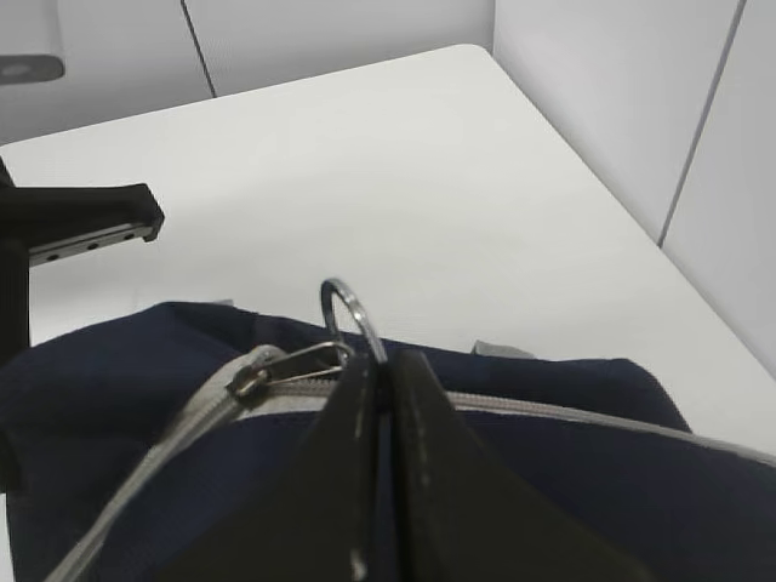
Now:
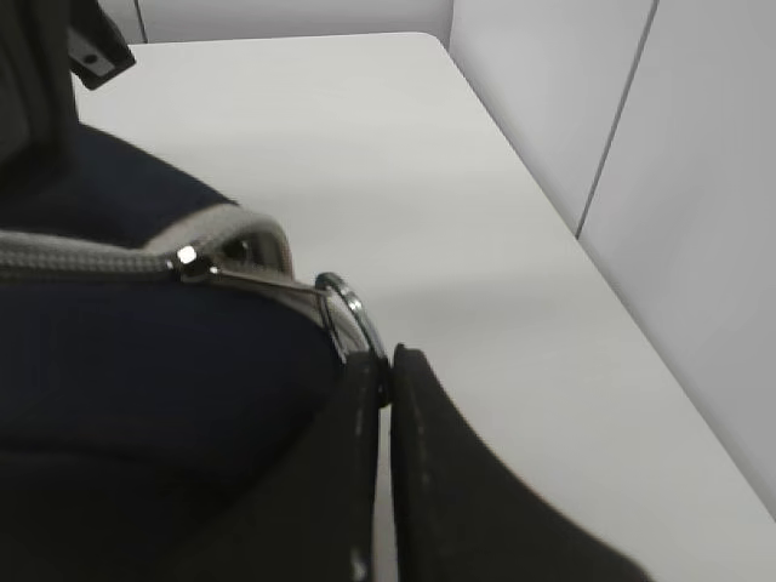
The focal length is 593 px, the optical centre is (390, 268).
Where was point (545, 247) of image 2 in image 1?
[633, 259]
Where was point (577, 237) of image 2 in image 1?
[660, 245]
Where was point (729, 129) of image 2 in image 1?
out of view
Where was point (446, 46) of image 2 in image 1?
[489, 51]
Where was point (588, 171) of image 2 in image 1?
[667, 187]
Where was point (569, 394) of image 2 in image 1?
[685, 399]
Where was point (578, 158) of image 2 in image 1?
[655, 174]
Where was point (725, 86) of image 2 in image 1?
out of view
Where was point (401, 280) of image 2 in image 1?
[512, 308]
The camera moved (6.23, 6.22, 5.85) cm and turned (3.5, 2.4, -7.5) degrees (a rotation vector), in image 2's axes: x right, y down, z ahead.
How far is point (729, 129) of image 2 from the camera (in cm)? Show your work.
In image 1: out of view, so can't triangulate
Estimated depth ≈ 29.1 cm
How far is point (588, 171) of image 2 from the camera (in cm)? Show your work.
In image 1: (667, 187)
Lens distortion: small
Corrected for the turn = (667, 187) rotated by (-3.5, -2.4, 7.5) degrees = (642, 259)
Parallax in y = 259 − 171 = 88 px
Pixels from centre = 259 − 268 = -9 px
Depth = (focal length × move down − pixels from centre × move ahead) / parallax = (593 × 6.22 − (-9) × 5.85) / 88 = (3688.46 − (-52.65)) / 88 = 3741.11 / 88 = 42.5 cm
